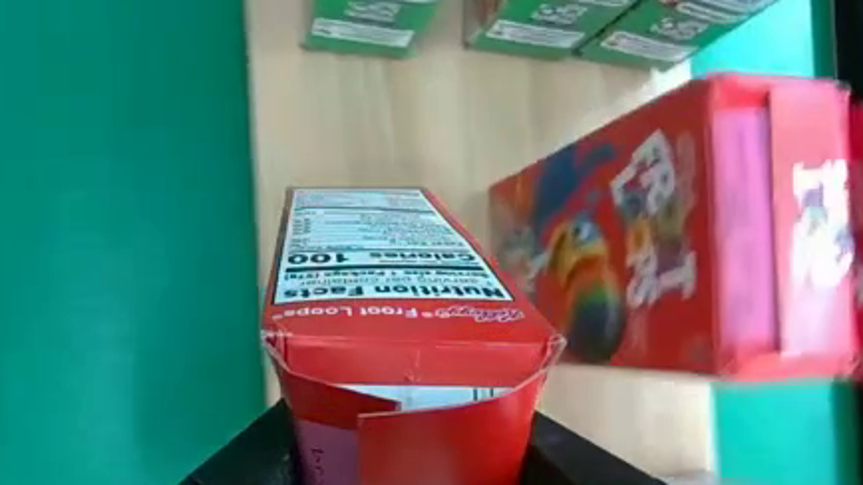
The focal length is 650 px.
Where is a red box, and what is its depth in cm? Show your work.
Location: (671, 227)
Opposite edges: (667, 96), (676, 370)
Span in the image = √((676 - 667)² + (370 - 96)²) = 274 px
Actual span ≈ 7.0 cm
Depth = focal length · actual span / span in the image = 650 · 7.0 / 274 = 16.6 cm
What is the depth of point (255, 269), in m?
0.294
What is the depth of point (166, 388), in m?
0.285
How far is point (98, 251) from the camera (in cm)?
28.1
